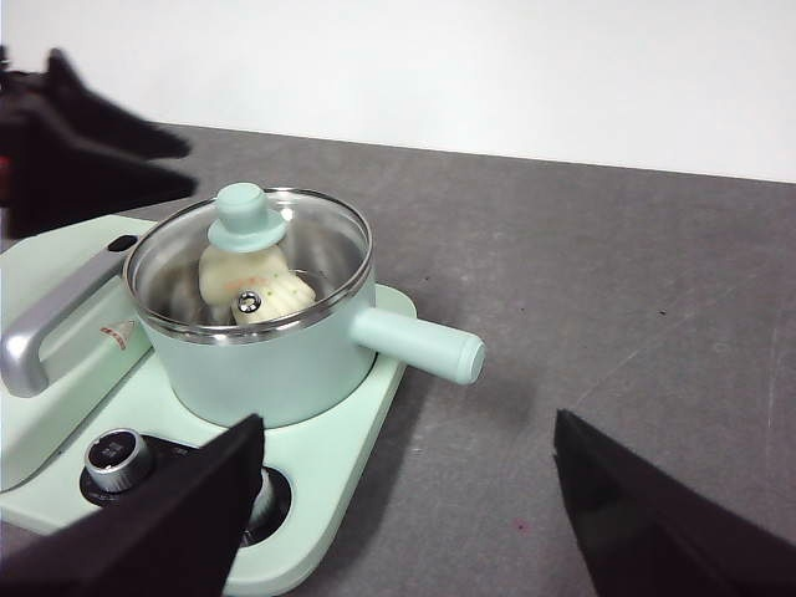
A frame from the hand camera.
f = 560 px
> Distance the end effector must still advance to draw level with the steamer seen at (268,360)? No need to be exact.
19 cm or so.
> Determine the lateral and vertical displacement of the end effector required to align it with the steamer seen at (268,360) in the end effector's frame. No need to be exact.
You'd move 8 cm to the left and 8 cm down.
